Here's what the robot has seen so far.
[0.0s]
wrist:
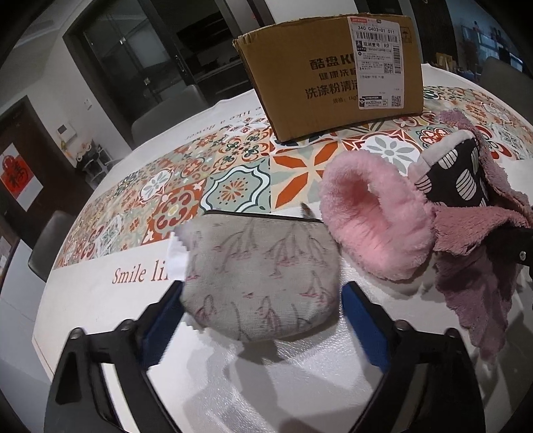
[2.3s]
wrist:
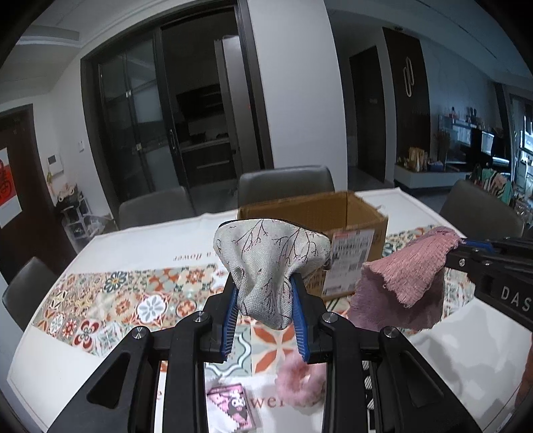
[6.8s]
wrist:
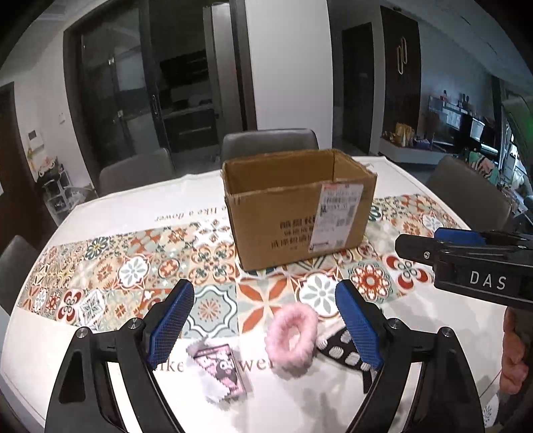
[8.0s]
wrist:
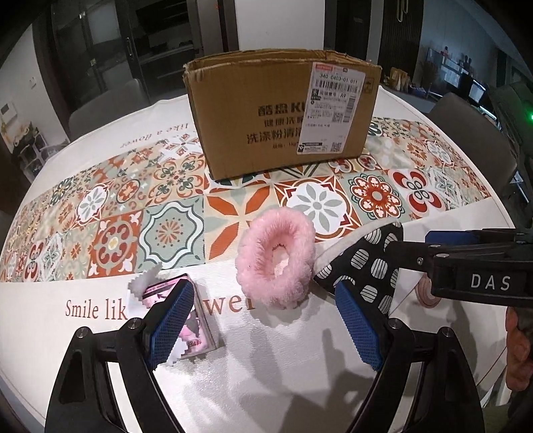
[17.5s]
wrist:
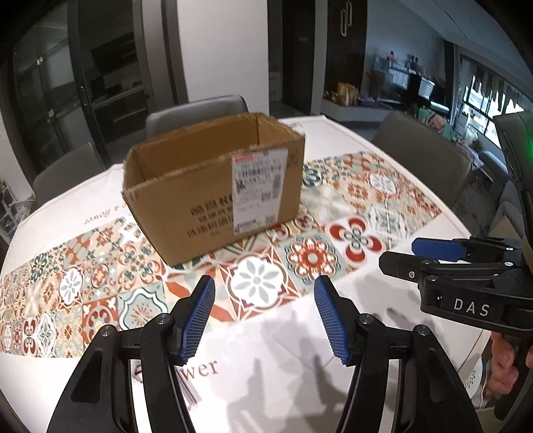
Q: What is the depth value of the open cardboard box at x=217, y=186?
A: 0.232 m
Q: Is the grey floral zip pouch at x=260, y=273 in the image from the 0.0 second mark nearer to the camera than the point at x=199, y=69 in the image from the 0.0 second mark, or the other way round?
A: The grey floral zip pouch at x=260, y=273 in the image from the 0.0 second mark
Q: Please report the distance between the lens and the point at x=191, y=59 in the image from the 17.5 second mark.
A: 0.961 m
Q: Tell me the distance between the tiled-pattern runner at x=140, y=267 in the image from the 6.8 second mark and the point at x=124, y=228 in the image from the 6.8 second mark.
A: 0.194 m
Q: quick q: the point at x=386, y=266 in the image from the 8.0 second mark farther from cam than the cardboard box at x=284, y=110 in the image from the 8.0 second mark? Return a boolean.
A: False
